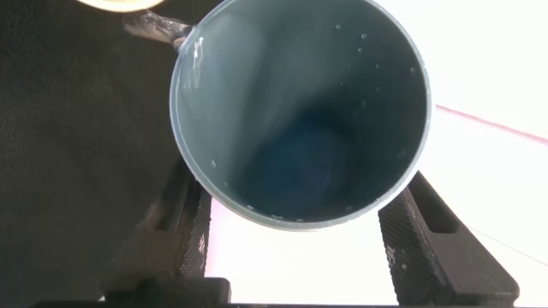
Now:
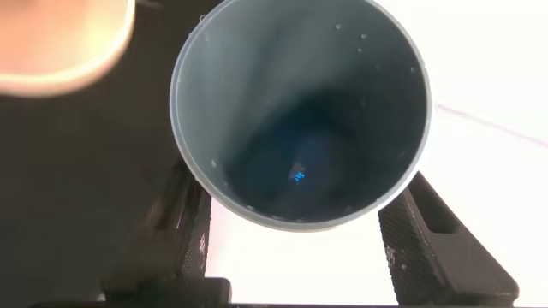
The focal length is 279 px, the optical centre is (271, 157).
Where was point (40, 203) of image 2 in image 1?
[61, 171]
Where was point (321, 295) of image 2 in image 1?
[338, 290]
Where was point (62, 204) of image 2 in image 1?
[82, 175]
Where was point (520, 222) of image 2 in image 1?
[539, 221]
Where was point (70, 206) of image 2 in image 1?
[89, 179]
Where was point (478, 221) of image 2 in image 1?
[495, 219]
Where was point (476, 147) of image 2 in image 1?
[488, 148]
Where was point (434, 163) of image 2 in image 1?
[447, 163]
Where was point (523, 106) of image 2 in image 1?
[533, 108]
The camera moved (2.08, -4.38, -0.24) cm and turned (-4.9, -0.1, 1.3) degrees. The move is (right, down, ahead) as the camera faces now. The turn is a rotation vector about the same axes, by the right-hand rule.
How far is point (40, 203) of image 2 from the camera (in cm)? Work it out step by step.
Match in image 1: (61, 171)
Lens distortion: small
Corrected for the turn = (61, 171) rotated by (4.9, 0.1, -1.3) degrees = (62, 152)
Shift in y = 152 - 203 = -51 px
Pixels from centre = 152 - 157 = -5 px
Depth = (focal length * move down - pixels from centre * move ahead) / shift = (279 * (-4.38) - (-5) * (-0.24)) / (-51) = (-1222.02 - 1.2) / (-51) = -1223.22 / (-51) = 24.0 cm
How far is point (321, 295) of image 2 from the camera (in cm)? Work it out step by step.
Match in image 1: (338, 290)
Lens distortion: small
Corrected for the turn = (338, 290) rotated by (4.9, 0.1, -1.3) degrees = (339, 260)
Shift in y = 260 - 295 = -35 px
Pixels from centre = 260 - 157 = 103 px
Depth = (focal length * move down - pixels from centre * move ahead) / shift = (279 * (-4.38) - 103 * (-0.24)) / (-35) = (-1222.02 - (-24.72)) / (-35) = -1197.3 / (-35) = 34.2 cm
